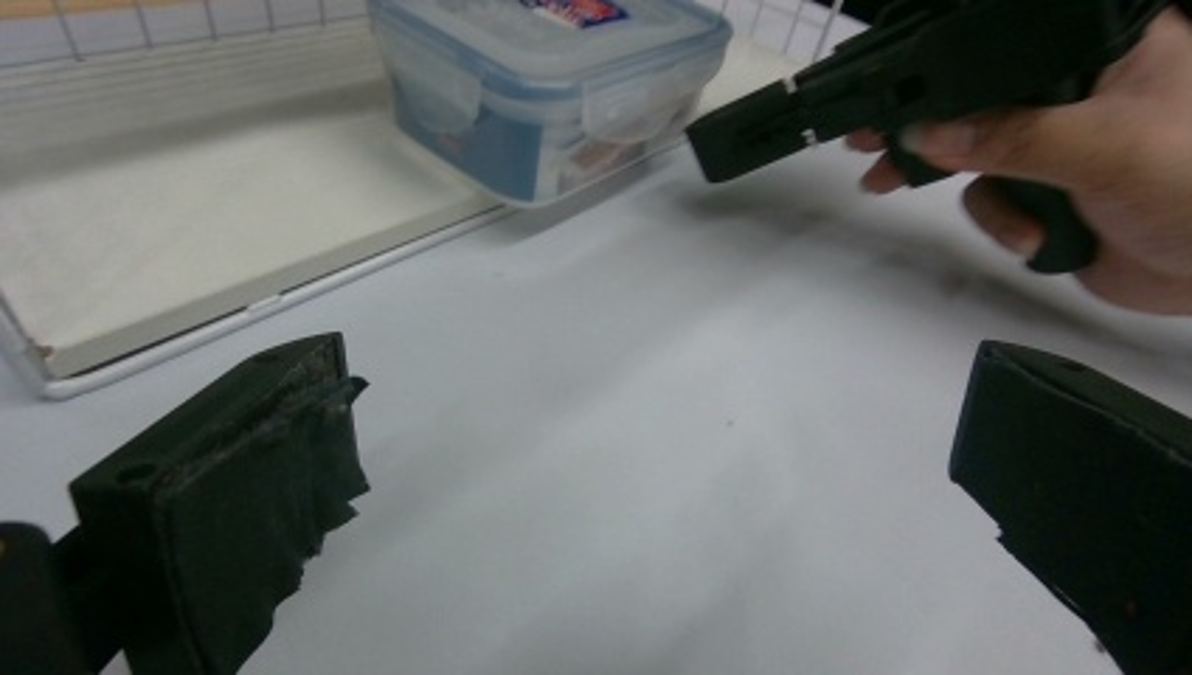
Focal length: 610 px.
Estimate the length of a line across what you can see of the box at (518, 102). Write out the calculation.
Physical span ≈ 11.7 cm
Endpoints: (394, 102), (695, 102)
Apparent span = 695 - 394 = 301 px
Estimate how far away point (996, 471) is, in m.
0.08
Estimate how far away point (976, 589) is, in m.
0.16
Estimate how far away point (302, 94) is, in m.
0.25
